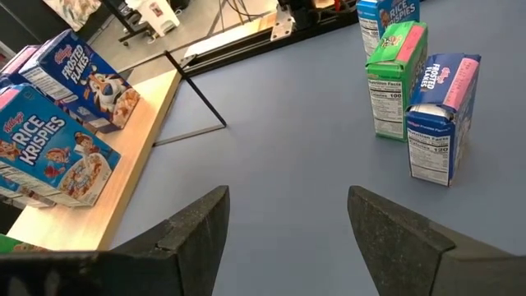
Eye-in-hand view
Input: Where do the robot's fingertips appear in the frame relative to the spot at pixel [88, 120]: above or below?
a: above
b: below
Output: b: below
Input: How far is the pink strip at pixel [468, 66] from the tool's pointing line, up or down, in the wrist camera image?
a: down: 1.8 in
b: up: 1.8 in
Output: b: up: 1.8 in
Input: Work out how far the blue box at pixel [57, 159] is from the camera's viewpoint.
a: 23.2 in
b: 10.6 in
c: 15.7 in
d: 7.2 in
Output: b: 10.6 in
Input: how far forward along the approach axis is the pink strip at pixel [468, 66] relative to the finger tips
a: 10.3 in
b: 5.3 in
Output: b: 5.3 in
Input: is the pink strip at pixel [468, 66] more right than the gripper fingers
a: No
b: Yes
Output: b: Yes
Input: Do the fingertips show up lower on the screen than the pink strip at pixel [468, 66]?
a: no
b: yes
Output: b: yes
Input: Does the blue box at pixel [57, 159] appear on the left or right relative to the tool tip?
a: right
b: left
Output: b: left
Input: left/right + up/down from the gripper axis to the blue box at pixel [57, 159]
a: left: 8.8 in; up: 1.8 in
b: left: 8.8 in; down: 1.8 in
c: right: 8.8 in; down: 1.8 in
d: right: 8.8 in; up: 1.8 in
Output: b: left: 8.8 in; down: 1.8 in
